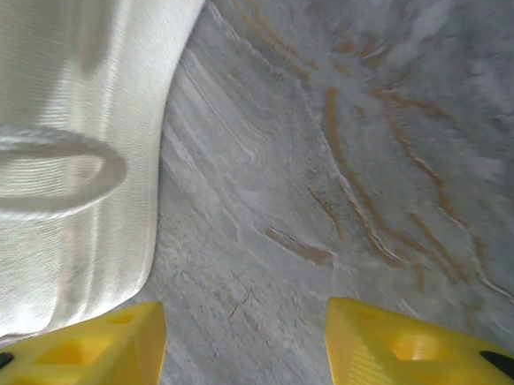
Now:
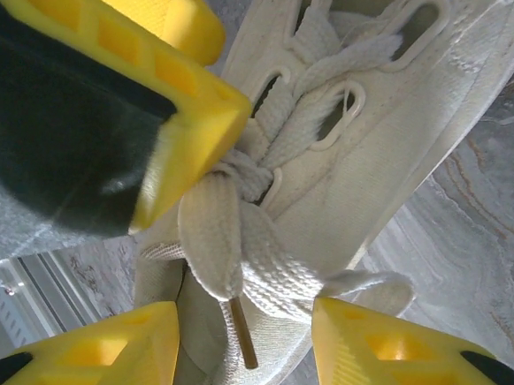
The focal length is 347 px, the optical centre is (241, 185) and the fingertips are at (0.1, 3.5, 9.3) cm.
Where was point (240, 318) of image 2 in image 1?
out of view
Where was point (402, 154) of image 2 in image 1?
out of view
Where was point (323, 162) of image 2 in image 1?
out of view
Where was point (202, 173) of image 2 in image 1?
out of view
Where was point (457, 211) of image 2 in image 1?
[252, 54]
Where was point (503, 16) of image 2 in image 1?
out of view
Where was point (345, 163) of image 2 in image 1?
out of view
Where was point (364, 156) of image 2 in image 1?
out of view
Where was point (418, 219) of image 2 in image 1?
[216, 78]
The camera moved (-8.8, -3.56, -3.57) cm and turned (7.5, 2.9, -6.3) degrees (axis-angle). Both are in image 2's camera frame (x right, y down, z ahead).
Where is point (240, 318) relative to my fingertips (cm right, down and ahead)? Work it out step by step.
Same point in image 1: out of view, so can't triangulate
Depth by eye ≈ 10.3 cm
Right of the camera = (x - centre x) * depth / focal length = (240 - 241) * 10.3 / 347 = 0.0 cm
Down from the camera = (y - centre y) * depth / focal length = (318 - 185) * 10.3 / 347 = 3.9 cm
Offset = (right, down, depth) - fingertips = (0.0, 3.9, 10.3) - (0.1, 3.5, 9.3) = (-0.1, 0.4, 1.0) cm
Between the fingers? maybe
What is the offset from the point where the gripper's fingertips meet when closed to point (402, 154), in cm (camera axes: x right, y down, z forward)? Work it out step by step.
Same point in image 1: out of view, so can't triangulate
Depth by eye ≈ 10.5 cm
Right of the camera = (x - centre x) * depth / focal length = (402 - 241) * 10.5 / 347 = 4.9 cm
Down from the camera = (y - centre y) * depth / focal length = (154 - 185) * 10.5 / 347 = -0.9 cm
Offset = (right, down, depth) - fingertips = (4.9, -0.9, 10.5) - (0.1, 3.5, 9.3) = (4.8, -4.4, 1.2) cm
Between the fingers? no
